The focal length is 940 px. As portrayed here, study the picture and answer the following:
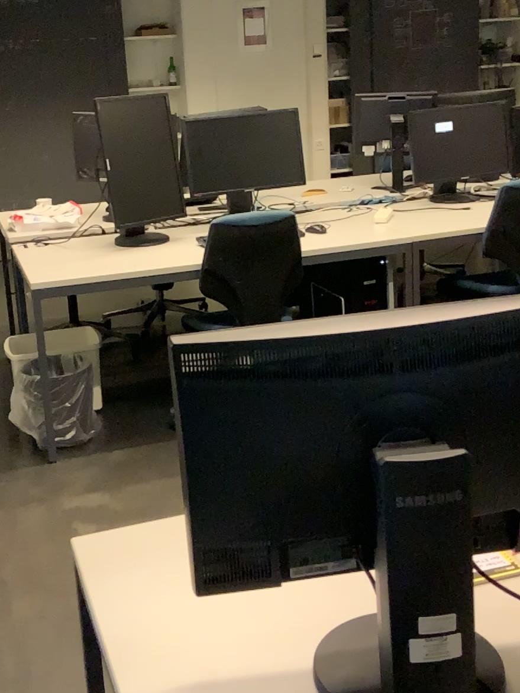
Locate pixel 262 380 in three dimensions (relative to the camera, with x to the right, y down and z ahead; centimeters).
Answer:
(0, 4, 116)

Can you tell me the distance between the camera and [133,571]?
1539 mm

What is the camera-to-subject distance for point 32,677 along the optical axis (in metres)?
2.46

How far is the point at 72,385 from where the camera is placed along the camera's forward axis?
145 inches

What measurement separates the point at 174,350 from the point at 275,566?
33 cm

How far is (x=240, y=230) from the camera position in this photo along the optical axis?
3.56m

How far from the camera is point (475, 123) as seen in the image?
4.64 m

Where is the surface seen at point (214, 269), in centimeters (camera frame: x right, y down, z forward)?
(-17, -29, 353)

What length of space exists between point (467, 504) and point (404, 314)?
0.27 m

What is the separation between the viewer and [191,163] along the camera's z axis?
14.8 ft

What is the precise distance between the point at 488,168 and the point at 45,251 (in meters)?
2.22

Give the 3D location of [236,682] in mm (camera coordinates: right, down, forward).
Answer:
(-32, 438, 1280)

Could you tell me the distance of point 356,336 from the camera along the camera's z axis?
3.86ft

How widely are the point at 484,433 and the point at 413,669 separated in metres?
0.30

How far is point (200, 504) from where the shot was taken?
1.21 m

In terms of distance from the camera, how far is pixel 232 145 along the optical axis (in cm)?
430
